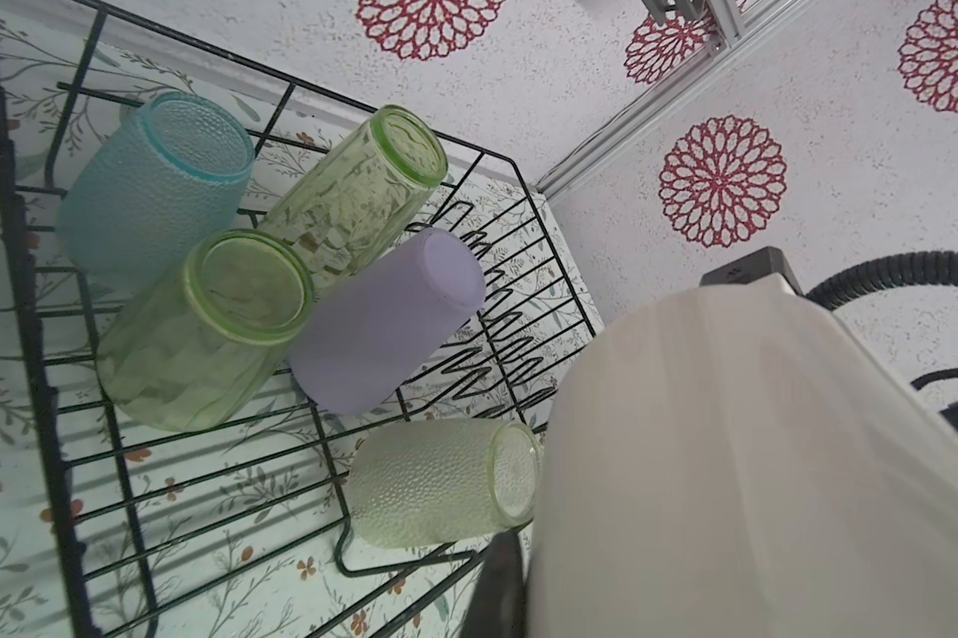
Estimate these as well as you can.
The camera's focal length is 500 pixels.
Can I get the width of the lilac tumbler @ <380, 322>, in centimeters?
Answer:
Approximately 7.2 centimeters
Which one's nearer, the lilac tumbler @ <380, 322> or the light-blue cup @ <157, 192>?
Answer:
The light-blue cup
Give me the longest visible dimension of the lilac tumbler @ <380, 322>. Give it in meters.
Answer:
Approximately 0.145 meters
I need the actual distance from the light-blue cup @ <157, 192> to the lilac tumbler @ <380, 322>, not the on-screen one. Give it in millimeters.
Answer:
Approximately 130 millimeters
